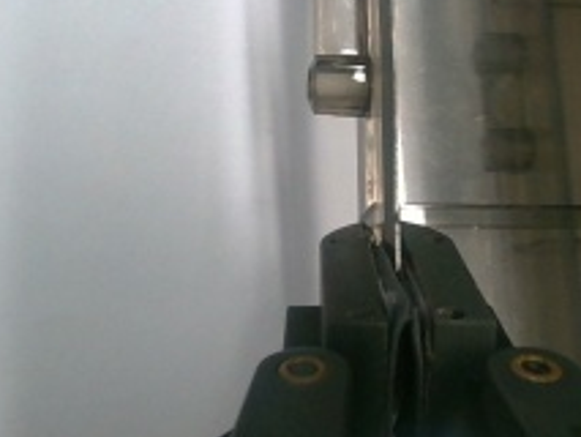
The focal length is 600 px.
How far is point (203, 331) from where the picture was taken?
0.153 m

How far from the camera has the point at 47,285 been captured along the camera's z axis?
0.154 meters

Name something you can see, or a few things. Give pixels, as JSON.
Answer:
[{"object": "clear hinge", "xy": [342, 28]}]

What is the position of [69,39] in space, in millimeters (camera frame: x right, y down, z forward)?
(-59, -48, 166)

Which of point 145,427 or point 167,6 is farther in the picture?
point 167,6

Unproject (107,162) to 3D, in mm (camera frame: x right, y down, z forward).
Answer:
(-48, -15, 160)

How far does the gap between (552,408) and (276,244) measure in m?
0.102

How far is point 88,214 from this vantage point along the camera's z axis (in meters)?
0.158

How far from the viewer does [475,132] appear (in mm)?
168

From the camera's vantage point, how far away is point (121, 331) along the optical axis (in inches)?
6.00

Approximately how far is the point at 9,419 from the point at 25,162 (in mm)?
65

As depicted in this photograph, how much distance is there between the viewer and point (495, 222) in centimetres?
16.1

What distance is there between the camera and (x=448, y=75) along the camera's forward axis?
17.1 centimetres

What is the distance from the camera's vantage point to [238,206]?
16.0 cm

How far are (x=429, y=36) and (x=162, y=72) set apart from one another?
3.04 inches

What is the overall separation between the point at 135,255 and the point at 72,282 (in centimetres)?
1.7
